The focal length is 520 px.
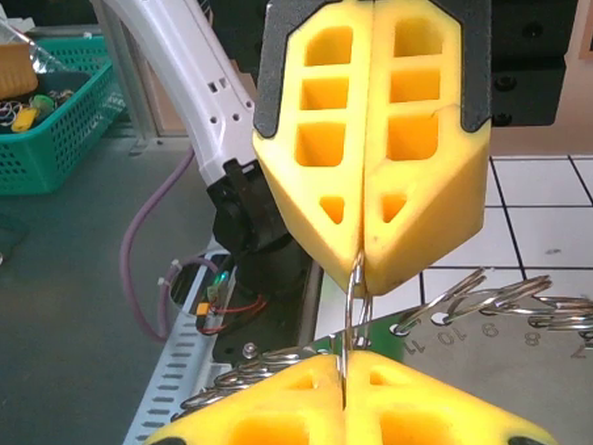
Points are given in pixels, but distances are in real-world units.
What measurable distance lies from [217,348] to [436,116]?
39.7cm

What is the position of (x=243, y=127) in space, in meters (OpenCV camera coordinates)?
(-0.043, -0.078, 0.425)

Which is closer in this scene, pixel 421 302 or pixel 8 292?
pixel 421 302

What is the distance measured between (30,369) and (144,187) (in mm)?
279

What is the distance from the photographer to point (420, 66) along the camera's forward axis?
0.355 ft

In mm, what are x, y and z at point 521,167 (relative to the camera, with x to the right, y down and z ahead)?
(286, -70, 636)

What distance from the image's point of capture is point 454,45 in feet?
0.35

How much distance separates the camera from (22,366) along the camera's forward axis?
487mm

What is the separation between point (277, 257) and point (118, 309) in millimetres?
181

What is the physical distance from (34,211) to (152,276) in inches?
8.95

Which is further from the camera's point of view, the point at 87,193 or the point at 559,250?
the point at 87,193

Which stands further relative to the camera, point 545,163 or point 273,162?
point 545,163

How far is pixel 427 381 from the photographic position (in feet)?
0.26

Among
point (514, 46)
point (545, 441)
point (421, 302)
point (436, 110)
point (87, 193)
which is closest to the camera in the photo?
point (545, 441)

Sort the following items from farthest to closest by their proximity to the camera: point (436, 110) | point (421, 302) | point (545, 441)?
1. point (421, 302)
2. point (436, 110)
3. point (545, 441)

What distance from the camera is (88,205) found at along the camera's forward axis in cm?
67.7

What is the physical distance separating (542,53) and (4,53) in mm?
721

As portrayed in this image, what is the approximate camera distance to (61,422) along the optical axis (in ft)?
1.44

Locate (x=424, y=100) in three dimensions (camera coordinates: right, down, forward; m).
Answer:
(0.028, -0.027, 0.112)

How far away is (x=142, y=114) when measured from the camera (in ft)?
2.53

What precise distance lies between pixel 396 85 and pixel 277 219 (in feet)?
1.04

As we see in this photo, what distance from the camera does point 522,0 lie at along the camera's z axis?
5.12 inches

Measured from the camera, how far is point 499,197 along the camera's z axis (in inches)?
23.43
